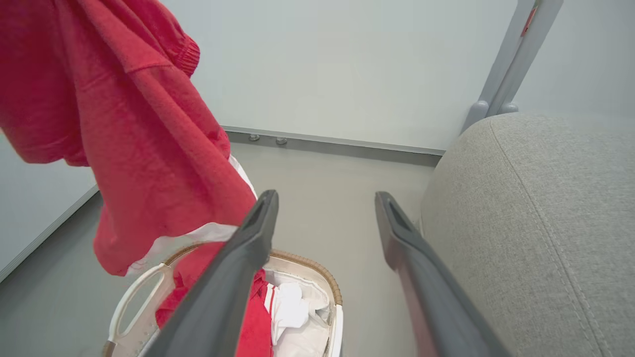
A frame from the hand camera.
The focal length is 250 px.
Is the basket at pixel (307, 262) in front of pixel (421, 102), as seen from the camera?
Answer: Yes.
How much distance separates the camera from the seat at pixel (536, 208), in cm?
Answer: 24 cm.
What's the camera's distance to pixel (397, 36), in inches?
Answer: 21 in.
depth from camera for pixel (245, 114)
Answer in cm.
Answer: 79 cm.
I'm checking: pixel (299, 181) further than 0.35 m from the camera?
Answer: Yes.
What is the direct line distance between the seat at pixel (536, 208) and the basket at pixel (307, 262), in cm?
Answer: 30 cm.
